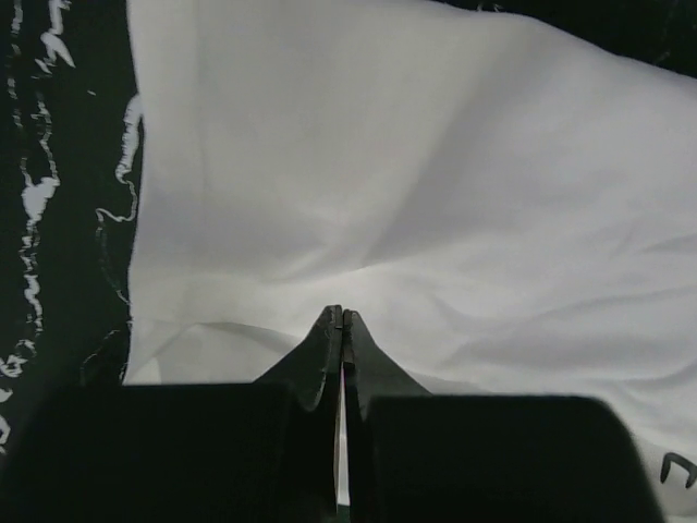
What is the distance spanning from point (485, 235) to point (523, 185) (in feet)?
0.077

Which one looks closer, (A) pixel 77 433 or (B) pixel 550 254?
(A) pixel 77 433

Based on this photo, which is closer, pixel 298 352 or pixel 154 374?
pixel 298 352

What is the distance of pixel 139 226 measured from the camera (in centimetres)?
19.3

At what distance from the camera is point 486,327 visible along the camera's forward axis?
0.185 m

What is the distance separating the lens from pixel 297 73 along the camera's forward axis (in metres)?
0.153

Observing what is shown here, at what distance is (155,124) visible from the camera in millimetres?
170

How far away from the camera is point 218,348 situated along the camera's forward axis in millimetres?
219

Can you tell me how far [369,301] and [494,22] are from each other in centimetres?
11.6

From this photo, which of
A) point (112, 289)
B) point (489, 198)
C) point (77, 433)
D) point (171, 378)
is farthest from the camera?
point (171, 378)

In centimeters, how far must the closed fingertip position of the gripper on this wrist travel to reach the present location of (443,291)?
5.3

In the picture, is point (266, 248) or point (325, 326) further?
point (266, 248)

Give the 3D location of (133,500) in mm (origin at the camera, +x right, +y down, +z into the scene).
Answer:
(-15, 16, 29)

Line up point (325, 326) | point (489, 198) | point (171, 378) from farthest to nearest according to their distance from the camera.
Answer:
point (171, 378)
point (489, 198)
point (325, 326)

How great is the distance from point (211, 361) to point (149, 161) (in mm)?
105

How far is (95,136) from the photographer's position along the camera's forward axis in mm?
177

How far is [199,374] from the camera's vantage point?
22.9 centimetres

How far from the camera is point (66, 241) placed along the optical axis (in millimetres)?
204

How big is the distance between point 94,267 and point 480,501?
22.5 cm

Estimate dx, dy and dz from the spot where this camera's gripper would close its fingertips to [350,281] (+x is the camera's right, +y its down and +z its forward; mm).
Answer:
(2, -12, 38)

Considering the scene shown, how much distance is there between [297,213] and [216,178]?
0.121 feet

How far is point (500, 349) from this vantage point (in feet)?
0.622

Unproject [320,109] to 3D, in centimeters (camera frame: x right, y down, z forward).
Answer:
(-1.1, -5.8, 15.7)

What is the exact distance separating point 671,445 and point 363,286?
16.2 cm

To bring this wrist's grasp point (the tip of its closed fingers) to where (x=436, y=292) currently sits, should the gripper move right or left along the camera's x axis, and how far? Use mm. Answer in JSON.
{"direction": "right", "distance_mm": 39}

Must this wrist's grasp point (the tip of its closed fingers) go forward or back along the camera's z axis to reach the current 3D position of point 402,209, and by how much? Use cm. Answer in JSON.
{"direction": "forward", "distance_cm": 1.9}

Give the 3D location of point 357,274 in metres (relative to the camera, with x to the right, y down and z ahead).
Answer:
(0.003, 0.004, 0.185)
